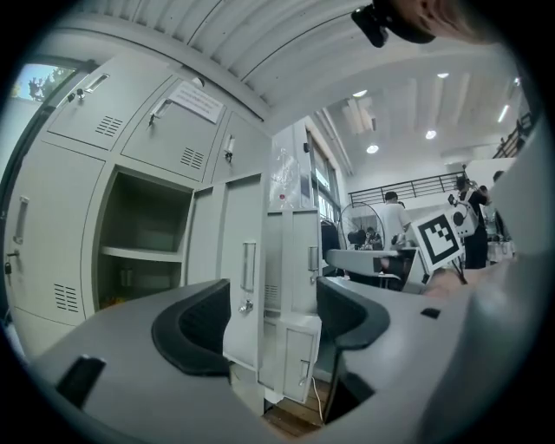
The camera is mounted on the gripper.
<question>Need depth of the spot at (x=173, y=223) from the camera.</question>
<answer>The range from the camera to the spot at (x=173, y=223) is 60.2cm.</answer>
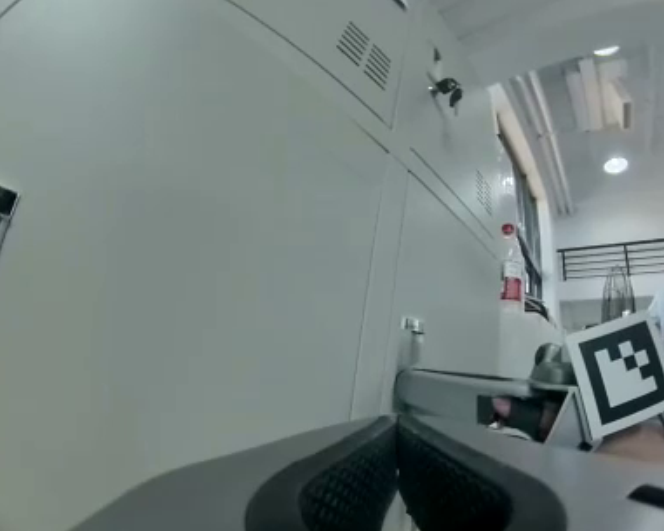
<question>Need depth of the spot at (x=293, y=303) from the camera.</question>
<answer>The range from the camera to the spot at (x=293, y=303) is 15.8cm.</answer>
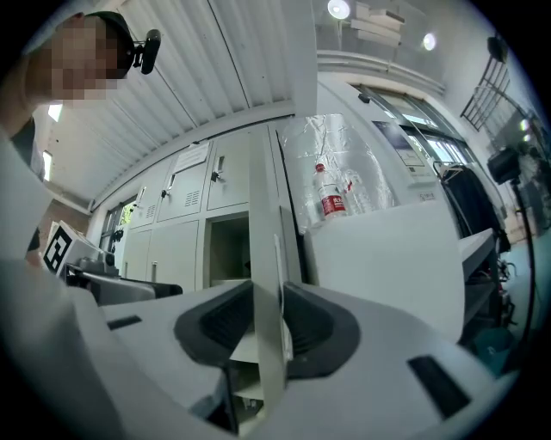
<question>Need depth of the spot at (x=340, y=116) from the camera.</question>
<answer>The range from the camera to the spot at (x=340, y=116) is 59.3cm.</answer>
